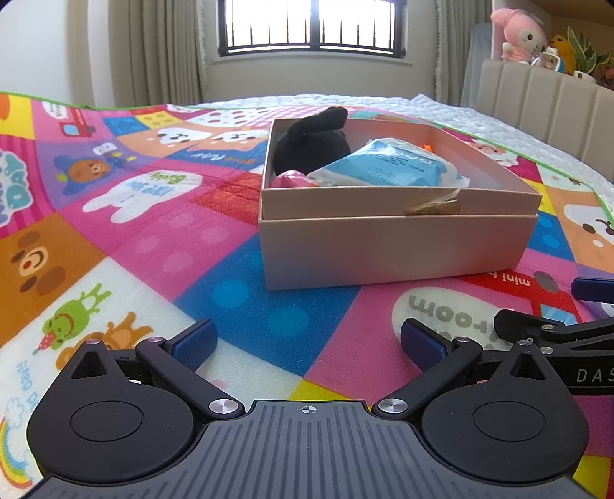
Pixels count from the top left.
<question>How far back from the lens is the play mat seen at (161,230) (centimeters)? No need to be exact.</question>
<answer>23</answer>
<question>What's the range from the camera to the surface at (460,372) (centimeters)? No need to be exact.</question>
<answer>7</answer>
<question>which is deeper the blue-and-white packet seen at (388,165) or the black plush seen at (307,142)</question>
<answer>black plush</answer>
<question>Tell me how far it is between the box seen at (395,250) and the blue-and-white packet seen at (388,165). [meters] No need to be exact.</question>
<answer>0.06</answer>
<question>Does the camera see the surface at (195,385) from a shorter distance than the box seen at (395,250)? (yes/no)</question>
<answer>yes</answer>
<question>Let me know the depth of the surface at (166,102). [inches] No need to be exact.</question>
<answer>62</answer>
